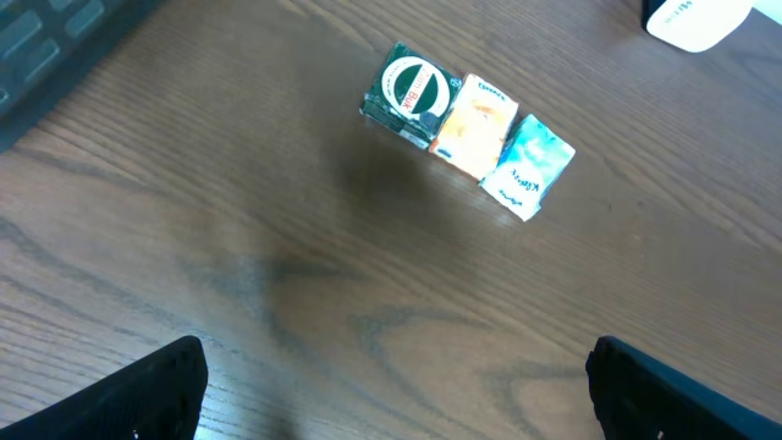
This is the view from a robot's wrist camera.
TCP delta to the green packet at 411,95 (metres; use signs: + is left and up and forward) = [-0.014, 0.024, 0.246]
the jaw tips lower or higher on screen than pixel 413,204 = lower
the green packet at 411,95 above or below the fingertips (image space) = above
